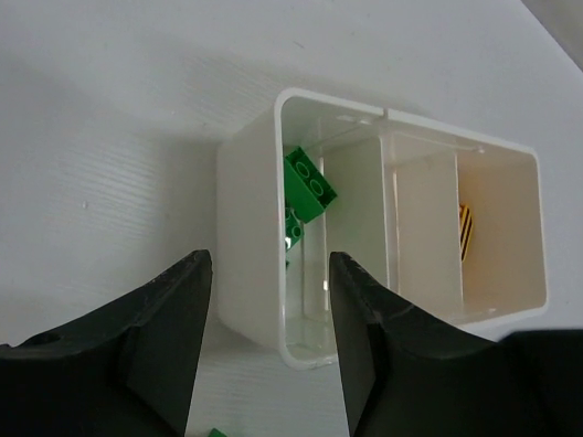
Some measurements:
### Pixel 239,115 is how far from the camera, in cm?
30.7 cm.

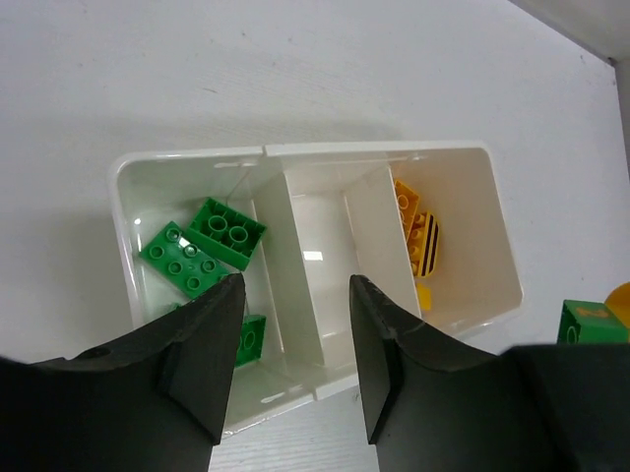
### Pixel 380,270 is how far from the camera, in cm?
31.3 cm.

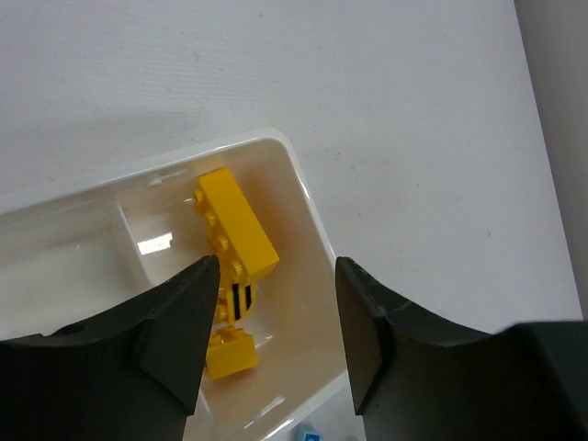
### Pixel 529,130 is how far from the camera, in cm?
49.8 cm.

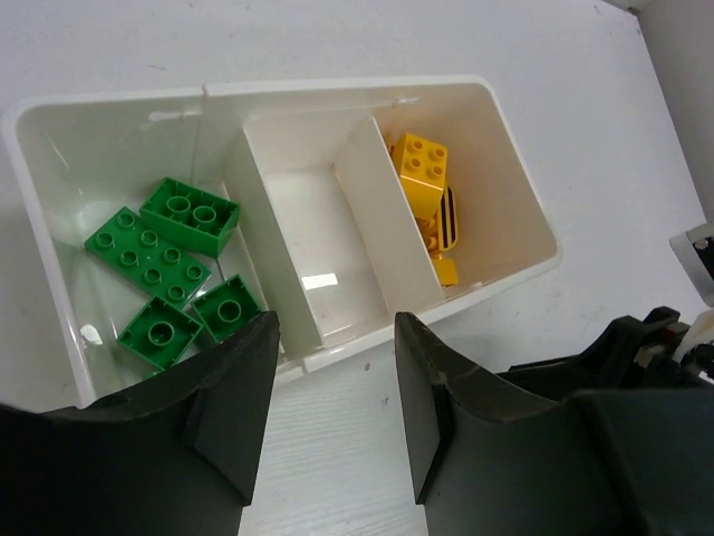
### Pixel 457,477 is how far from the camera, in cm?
6.7 cm.

